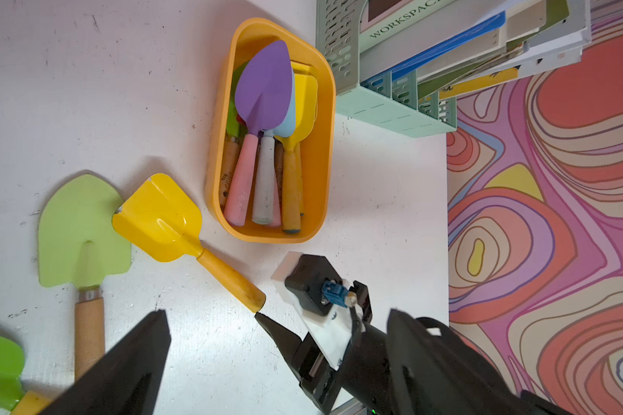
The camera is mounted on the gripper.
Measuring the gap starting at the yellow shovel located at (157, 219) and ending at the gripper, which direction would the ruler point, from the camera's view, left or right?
Right
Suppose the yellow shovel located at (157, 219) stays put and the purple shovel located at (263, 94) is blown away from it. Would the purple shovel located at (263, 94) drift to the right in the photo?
Yes
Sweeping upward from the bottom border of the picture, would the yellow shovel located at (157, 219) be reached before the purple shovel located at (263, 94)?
Yes
